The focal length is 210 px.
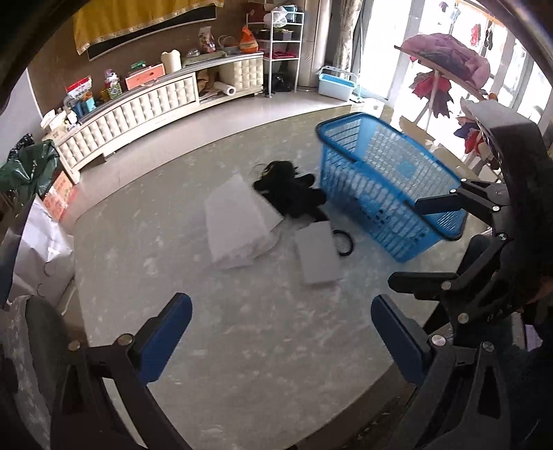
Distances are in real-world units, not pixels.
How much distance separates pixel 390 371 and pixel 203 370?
0.878 feet

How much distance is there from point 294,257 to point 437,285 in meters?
0.235

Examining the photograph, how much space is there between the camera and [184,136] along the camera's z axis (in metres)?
1.224

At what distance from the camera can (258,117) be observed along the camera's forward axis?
1373 millimetres

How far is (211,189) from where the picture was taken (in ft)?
1.305

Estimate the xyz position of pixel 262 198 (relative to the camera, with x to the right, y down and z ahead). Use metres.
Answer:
(-0.027, -0.053, 0.339)

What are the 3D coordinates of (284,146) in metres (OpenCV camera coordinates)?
(0.013, -0.207, 0.484)

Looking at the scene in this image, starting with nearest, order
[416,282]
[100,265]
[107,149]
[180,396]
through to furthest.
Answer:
[416,282], [180,396], [100,265], [107,149]

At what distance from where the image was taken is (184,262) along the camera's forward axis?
1.025 feet

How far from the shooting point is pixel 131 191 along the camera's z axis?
15.29 inches

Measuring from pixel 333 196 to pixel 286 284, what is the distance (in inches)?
7.05

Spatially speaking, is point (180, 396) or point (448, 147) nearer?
point (180, 396)

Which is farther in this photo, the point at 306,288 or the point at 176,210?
the point at 176,210

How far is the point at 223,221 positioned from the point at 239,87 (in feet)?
5.316

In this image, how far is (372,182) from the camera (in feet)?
0.874

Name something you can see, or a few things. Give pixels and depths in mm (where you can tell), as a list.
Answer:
- blue plastic basket (391, 180)
- white folded bag (235, 225): 311 mm
- black ring (342, 242)
- long white cabinet (156, 104): 1090 mm
- black plush toy (290, 194): 351 mm

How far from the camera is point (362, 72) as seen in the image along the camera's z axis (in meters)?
1.599

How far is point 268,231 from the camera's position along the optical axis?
0.303 meters
